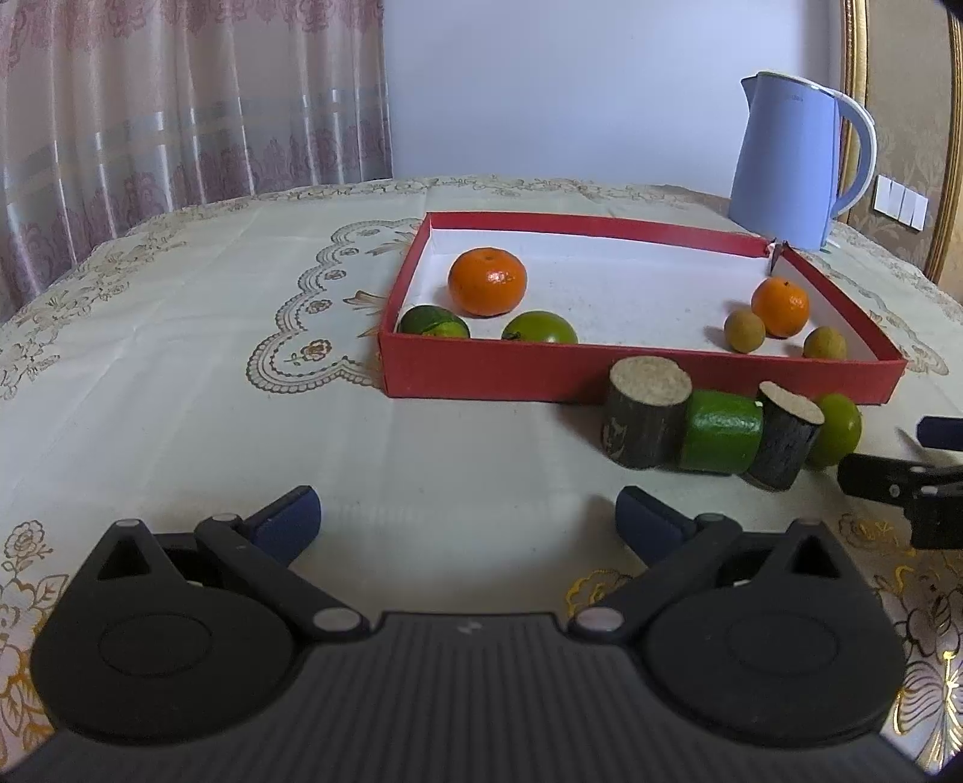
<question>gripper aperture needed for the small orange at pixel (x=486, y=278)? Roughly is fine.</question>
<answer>~5 centimetres.</answer>
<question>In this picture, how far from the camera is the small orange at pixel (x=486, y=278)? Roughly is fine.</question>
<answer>~24 centimetres.</answer>
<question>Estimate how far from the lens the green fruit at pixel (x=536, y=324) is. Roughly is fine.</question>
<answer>~20 centimetres.</answer>
